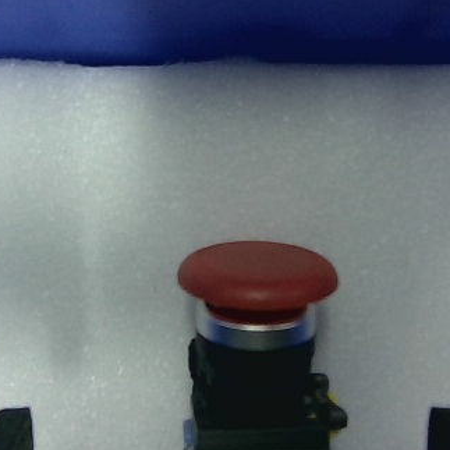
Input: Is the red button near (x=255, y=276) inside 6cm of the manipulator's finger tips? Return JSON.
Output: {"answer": true}
